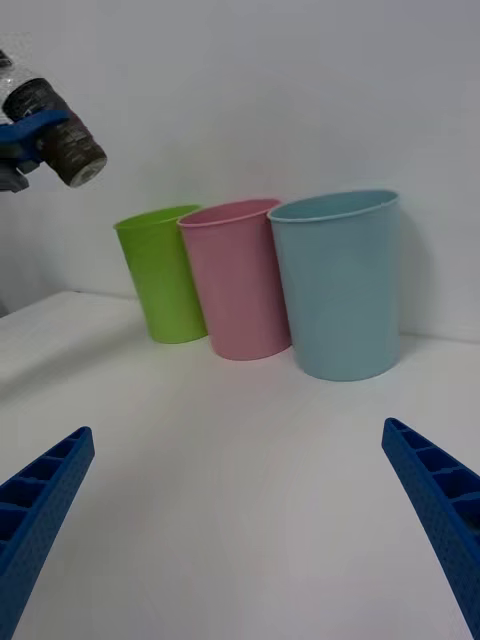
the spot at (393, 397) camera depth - 47 centimeters.
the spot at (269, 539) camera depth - 34 centimeters.
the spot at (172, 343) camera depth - 71 centimeters.
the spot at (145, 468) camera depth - 44 centimeters.
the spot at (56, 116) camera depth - 37 centimeters.
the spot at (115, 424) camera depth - 52 centimeters.
